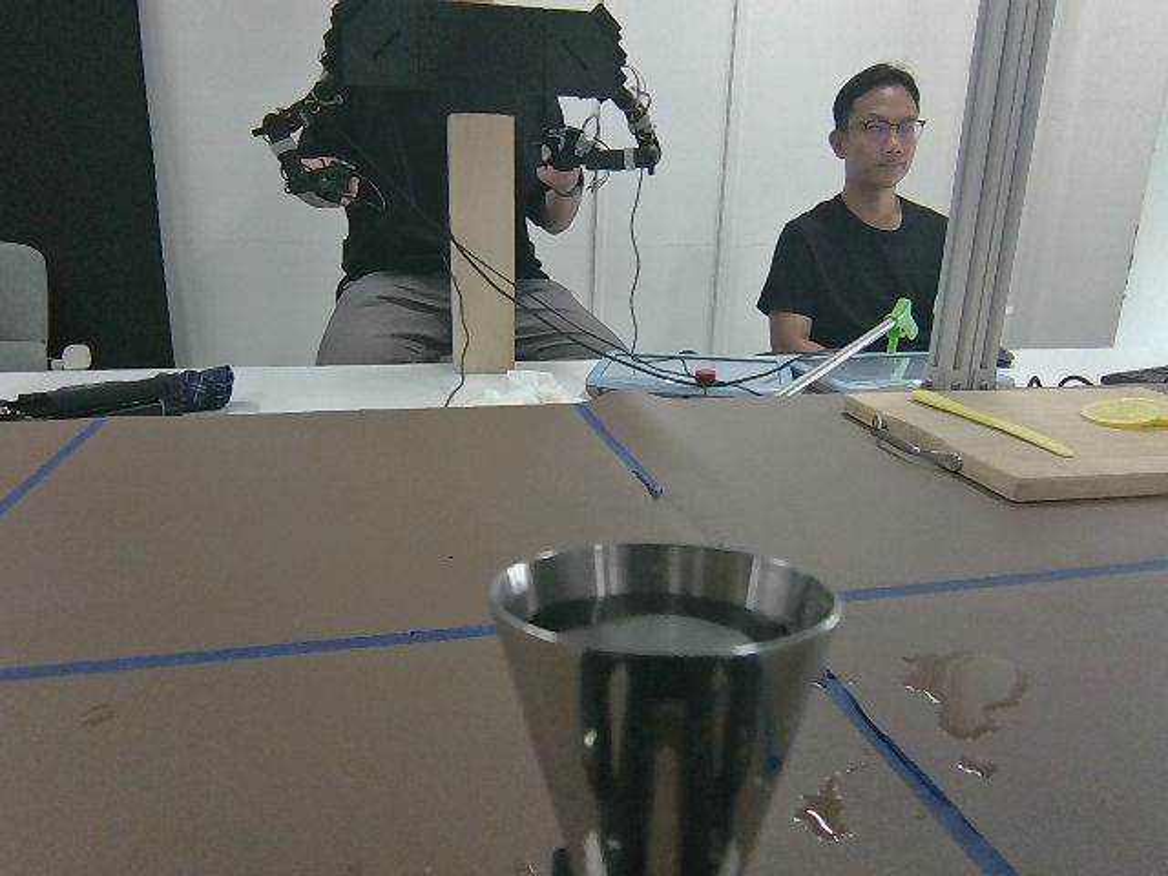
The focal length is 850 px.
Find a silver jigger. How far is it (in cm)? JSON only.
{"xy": [667, 661], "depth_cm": 14.6}
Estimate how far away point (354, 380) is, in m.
1.311
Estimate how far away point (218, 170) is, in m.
2.325
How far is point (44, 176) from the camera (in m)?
2.126
